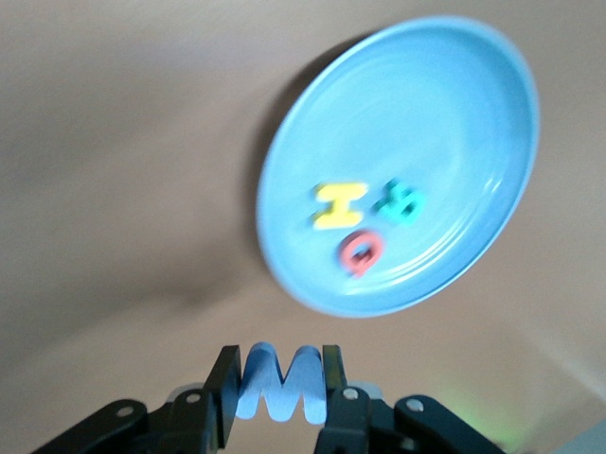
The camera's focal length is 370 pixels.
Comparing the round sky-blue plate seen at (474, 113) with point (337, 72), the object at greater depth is the round sky-blue plate seen at (474, 113).
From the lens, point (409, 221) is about 263 millimetres away.
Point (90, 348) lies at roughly 234 millimetres from the camera.
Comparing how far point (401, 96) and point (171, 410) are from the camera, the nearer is point (171, 410).
